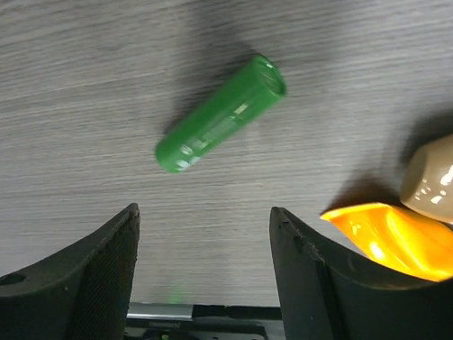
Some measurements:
At its longest, the green tube at pixel (x=256, y=87) measures roughly 0.07 m.
